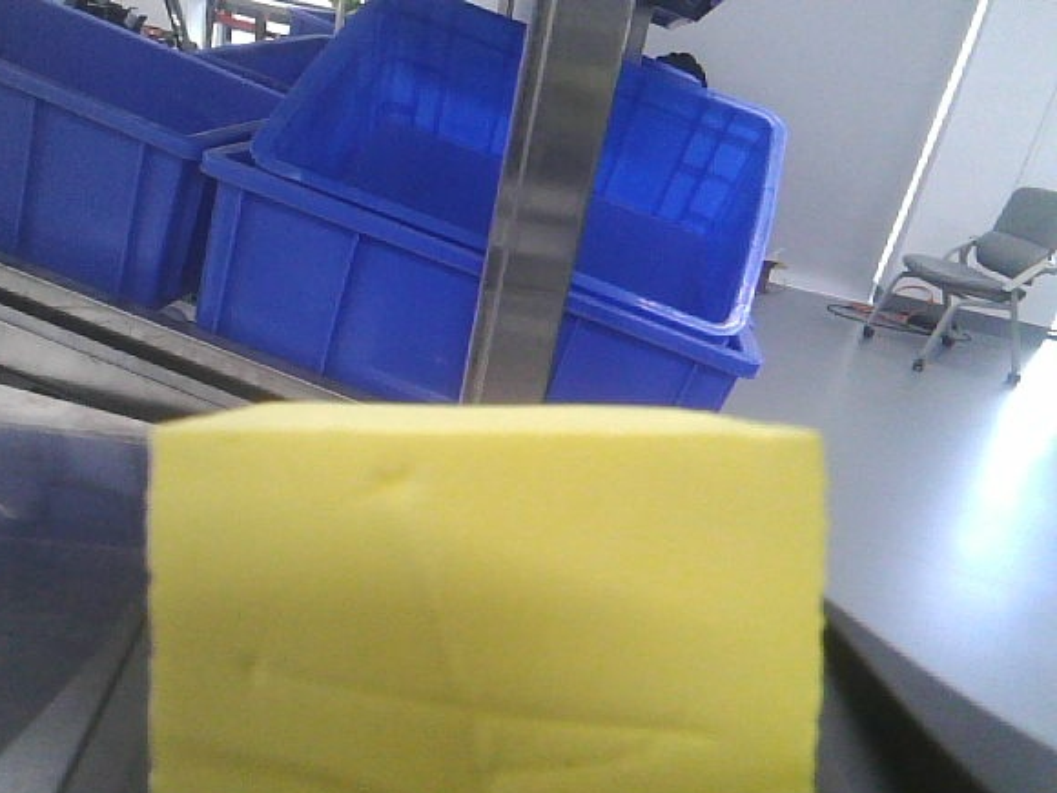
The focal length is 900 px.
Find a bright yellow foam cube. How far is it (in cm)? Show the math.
Pixel: (483, 638)
Opposite edges: (152, 638), (820, 638)
Apparent size = 820 − 152 = 668 px
Actual size ≈ 5.7 cm
Distance from the camera = focal length × actual size / apparent size = 900 × 5.7 / 668 = 7.7 cm
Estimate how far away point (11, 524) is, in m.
0.56
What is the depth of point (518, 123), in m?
0.59
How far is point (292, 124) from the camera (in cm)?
76.9
